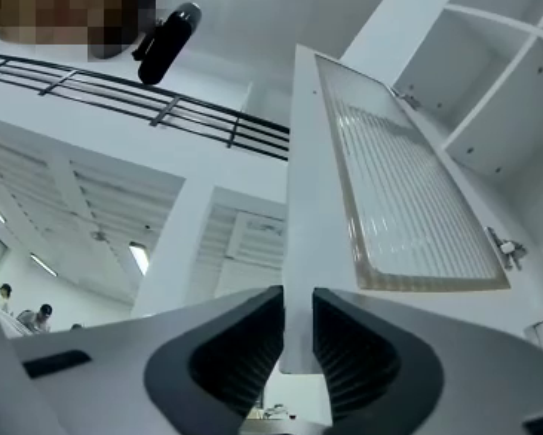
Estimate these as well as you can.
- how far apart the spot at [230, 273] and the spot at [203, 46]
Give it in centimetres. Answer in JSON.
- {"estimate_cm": 384}
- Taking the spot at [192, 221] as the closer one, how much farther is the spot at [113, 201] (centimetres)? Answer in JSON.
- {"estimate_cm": 95}
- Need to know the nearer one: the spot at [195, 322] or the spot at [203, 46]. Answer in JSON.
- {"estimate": "spot at [195, 322]"}
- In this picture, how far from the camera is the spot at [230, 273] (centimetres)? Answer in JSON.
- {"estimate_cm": 315}
